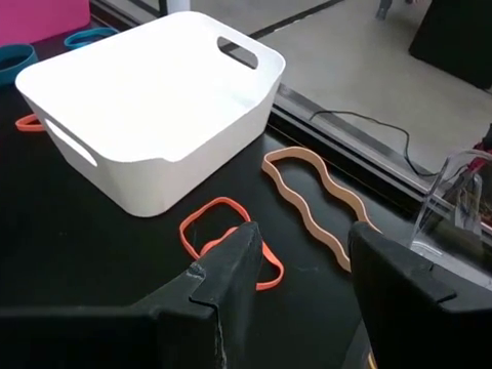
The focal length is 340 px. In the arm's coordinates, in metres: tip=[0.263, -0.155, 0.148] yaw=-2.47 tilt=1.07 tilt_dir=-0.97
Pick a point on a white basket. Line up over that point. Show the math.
White basket: pixel (157, 97)
Where the gripper would land: (264, 357)
Gap right in the picture ≈ -0.124 m
Gap up in the picture ≈ 0.240 m
Picture right, in the arm's axes = (cos(yaw), sin(yaw)) = (cos(-2.47), sin(-2.47)) = (-0.783, -0.622)
Picture up, in the arm's axes = (-sin(yaw), cos(yaw)) = (0.622, -0.783)
Move = gap right · picture right + gap up · picture up = -0.124 · (-0.783, -0.622) + 0.240 · (0.622, -0.783) = (0.246, -0.111) m
Target = tip + move = (0.263, -0.155) + (0.246, -0.111) = (0.509, -0.266) m
Distance to move = √(0.246² + (-0.111)²) = 0.270 m
Lined up already (within 0.02 m)? 0.270 ≥ 0.02, so no
